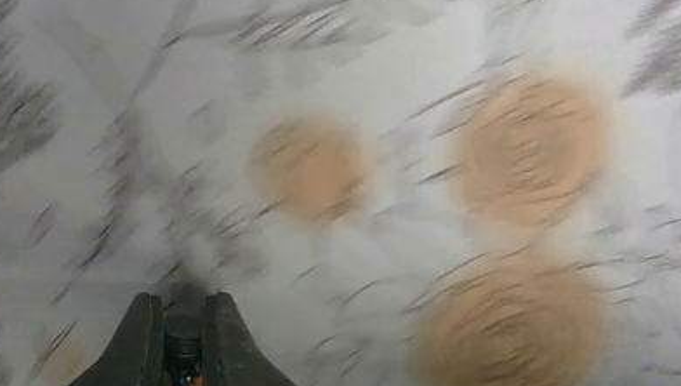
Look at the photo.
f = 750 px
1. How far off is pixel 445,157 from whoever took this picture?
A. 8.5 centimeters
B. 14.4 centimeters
B
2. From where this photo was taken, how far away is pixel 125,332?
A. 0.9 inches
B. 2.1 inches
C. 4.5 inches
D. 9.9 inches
C
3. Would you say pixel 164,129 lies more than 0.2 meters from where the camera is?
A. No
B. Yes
A
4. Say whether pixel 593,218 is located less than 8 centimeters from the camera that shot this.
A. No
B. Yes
A
